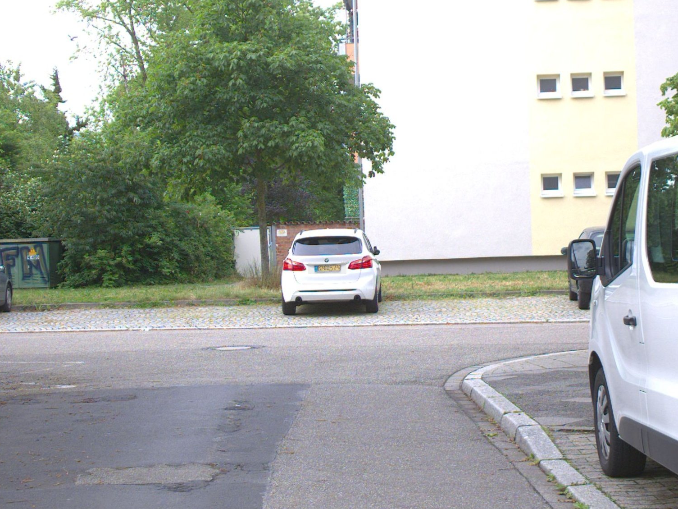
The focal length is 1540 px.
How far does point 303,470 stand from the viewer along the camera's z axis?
1010 centimetres

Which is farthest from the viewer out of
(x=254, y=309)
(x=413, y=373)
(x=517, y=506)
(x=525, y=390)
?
(x=254, y=309)

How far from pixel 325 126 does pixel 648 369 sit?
82.6ft

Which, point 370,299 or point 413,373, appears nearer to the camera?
point 413,373

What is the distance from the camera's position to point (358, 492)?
30.1 feet

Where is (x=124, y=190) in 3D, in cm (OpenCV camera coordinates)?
(-568, -168, 4086)

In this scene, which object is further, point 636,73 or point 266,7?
point 636,73

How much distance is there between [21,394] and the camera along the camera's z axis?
15800mm

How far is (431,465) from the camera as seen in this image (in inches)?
407

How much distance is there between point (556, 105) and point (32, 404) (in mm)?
30657

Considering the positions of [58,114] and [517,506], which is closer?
[517,506]

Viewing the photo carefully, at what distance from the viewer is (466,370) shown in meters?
17.1

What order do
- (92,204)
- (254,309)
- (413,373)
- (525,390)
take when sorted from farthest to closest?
(92,204)
(254,309)
(413,373)
(525,390)

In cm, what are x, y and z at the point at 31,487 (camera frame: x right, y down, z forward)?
(-195, 147, 975)

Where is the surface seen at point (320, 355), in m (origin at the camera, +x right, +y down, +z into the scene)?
(-0.23, 1.25, 19.22)

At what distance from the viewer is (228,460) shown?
412 inches

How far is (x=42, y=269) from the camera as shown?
42.1m

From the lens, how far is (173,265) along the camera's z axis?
136 ft

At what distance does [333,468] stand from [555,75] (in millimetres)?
34533

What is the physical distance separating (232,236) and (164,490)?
3418cm

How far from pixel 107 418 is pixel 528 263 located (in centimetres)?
3169

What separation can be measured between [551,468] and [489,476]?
1.40 ft

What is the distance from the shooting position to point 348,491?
9.23 metres
